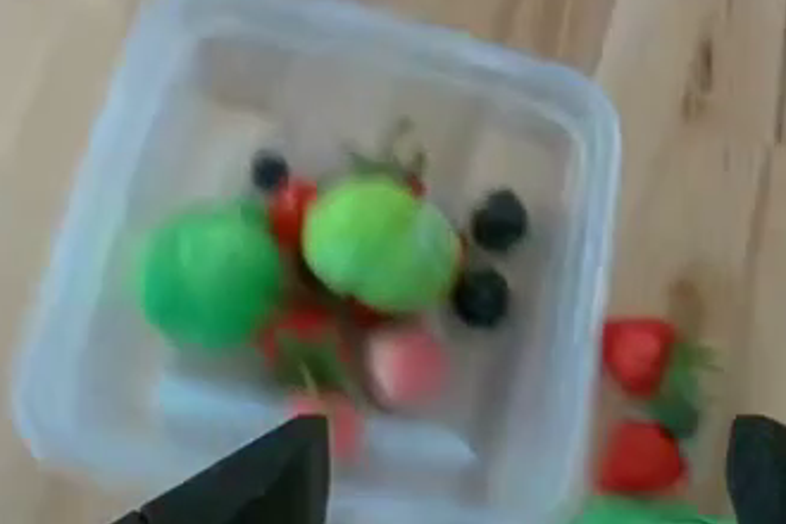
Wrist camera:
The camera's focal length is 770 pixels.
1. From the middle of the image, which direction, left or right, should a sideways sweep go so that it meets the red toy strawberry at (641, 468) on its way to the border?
right
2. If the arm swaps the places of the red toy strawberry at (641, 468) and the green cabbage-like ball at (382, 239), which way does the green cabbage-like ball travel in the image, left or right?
right
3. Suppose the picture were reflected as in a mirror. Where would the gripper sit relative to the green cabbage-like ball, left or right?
left
